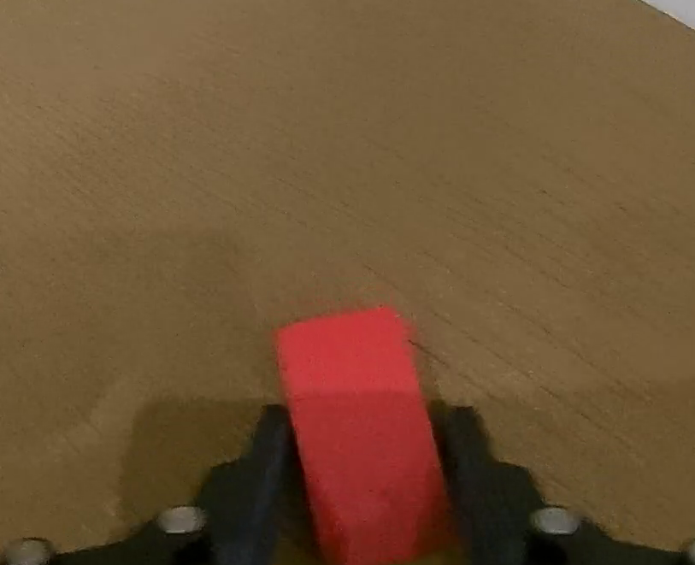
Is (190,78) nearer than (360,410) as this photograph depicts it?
No

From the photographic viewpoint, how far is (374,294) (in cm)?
13.2

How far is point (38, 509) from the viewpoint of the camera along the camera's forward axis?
4.13 inches

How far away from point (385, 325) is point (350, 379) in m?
0.015

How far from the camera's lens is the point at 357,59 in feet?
0.585

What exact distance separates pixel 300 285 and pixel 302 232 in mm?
16

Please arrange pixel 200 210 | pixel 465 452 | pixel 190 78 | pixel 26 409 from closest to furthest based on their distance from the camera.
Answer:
pixel 465 452 → pixel 26 409 → pixel 200 210 → pixel 190 78

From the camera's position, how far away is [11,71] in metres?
0.192

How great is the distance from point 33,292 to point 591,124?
0.186 m

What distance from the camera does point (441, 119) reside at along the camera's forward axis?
0.162 metres

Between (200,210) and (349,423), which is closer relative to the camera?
(349,423)

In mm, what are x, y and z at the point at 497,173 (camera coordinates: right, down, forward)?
(45, -33, 151)

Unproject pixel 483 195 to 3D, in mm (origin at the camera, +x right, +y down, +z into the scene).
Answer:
(39, -25, 147)

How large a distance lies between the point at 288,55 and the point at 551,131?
0.321 ft

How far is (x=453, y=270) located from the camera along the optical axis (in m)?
0.135

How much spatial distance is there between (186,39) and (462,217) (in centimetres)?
13.4

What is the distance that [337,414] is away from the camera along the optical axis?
4.21 inches

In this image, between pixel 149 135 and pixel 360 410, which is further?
pixel 149 135

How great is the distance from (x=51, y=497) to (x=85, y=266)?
6.5 cm

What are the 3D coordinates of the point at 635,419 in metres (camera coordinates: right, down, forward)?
(0.071, 0.034, 0.114)

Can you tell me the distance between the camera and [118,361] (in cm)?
12.4

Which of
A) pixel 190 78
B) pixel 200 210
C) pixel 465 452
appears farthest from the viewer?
pixel 190 78

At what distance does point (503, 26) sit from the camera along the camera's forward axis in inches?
7.45
